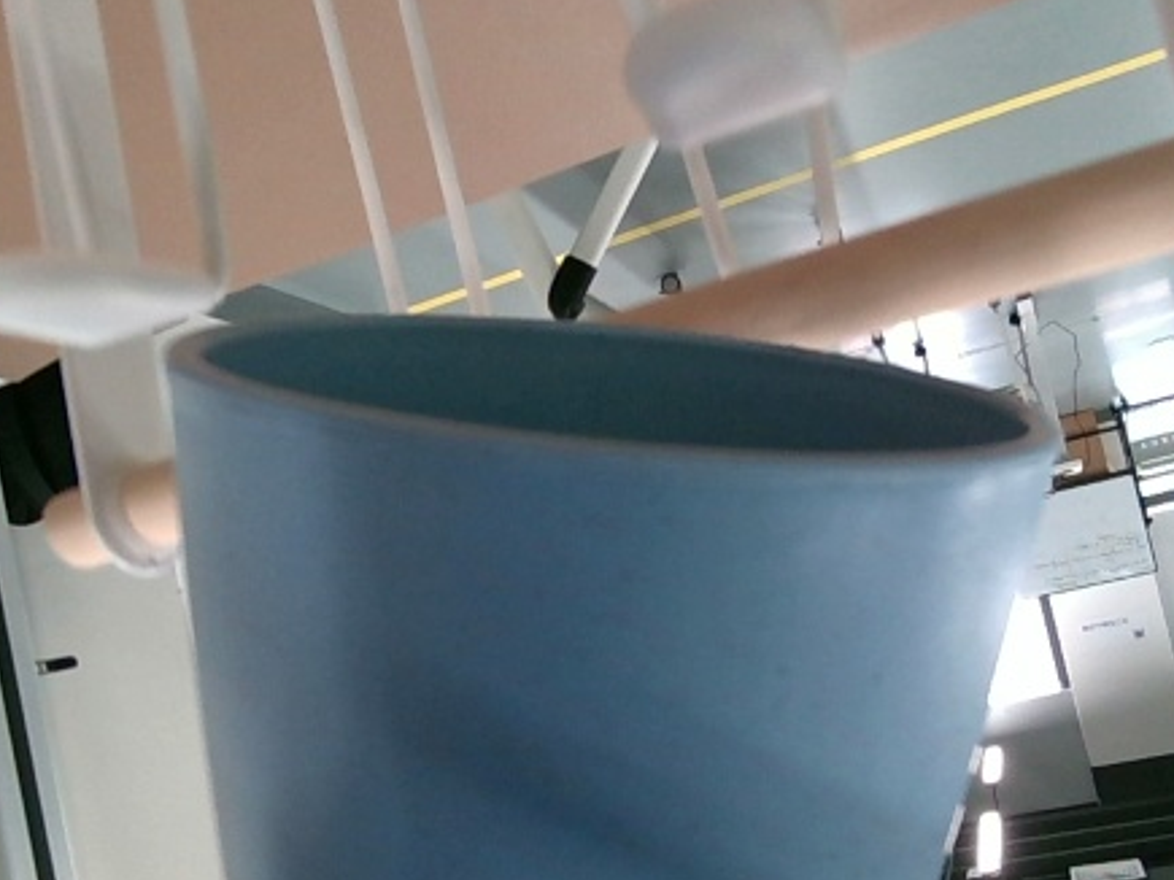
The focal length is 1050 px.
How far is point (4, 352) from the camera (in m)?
0.51
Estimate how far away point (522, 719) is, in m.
0.08
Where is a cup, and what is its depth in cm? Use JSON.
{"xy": [600, 633], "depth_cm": 7.3}
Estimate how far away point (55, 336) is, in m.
0.12
